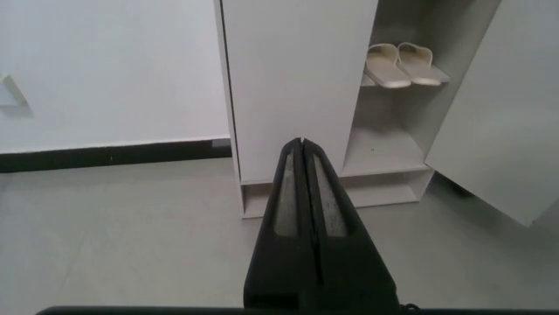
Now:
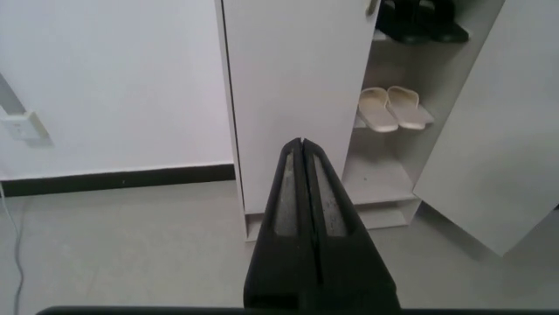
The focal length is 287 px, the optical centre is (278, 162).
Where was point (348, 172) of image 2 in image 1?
[353, 144]
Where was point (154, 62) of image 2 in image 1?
[140, 18]
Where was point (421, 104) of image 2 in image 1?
[434, 64]
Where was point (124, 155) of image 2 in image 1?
[111, 127]
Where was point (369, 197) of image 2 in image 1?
[376, 167]
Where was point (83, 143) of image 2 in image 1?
[65, 114]
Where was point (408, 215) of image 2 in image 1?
[418, 190]
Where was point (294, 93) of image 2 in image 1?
[296, 32]
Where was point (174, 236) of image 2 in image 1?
[165, 214]
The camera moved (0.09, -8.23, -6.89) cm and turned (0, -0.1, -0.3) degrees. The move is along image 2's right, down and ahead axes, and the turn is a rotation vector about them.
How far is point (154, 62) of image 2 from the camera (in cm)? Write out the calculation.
Match in image 1: (140, 18)
Lens distortion: small
With the camera's turn undone = (140, 18) rotated by (0, 0.1, 0.3) degrees = (141, 17)
Parallax in y = 17 - 62 = -45 px
Pixels from centre = 17 - 162 = -145 px
Depth = (focal length · move down - pixels from centre · move ahead) / parallax = (287 · (-8.23) - (-145) · (-6.89)) / (-45) = (-2362.01 - 999.05) / (-45) = -3361.06 / (-45) = 74.7 cm
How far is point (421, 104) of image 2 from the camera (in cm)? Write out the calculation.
Match in image 1: (434, 64)
Lens distortion: small
With the camera's turn undone = (434, 64) rotated by (0, 0.1, 0.3) degrees = (435, 65)
Parallax in y = 65 - 104 = -39 px
Pixels from centre = 65 - 162 = -97 px
Depth = (focal length · move down - pixels from centre · move ahead) / parallax = (287 · (-8.23) - (-97) · (-6.89)) / (-39) = (-2362.01 - 668.33) / (-39) = -3030.34 / (-39) = 77.7 cm
